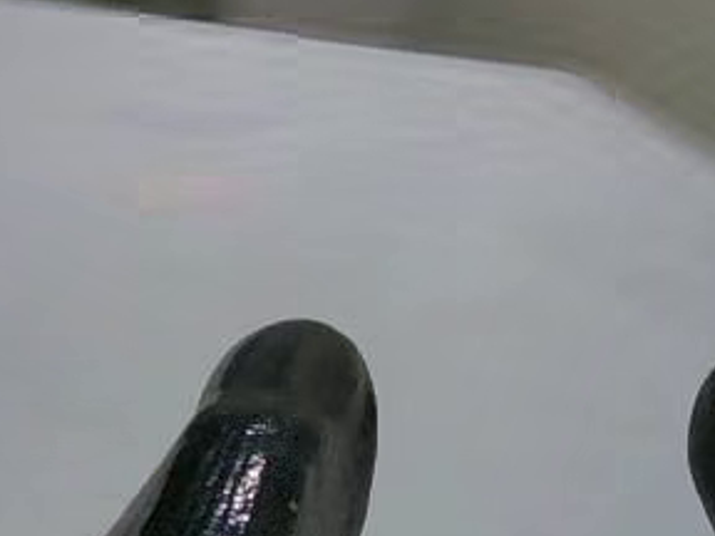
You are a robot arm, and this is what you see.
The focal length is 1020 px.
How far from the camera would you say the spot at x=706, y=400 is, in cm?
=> Estimated at 10.0 cm.
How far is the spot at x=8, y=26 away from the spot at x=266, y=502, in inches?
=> Approximately 35.3 in.
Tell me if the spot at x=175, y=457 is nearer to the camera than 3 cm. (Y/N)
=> N
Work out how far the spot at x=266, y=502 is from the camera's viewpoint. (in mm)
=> The spot at x=266, y=502 sits about 67 mm away.
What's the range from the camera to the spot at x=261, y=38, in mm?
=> 839 mm or so.
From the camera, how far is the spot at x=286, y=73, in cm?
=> 79.7 cm or so.
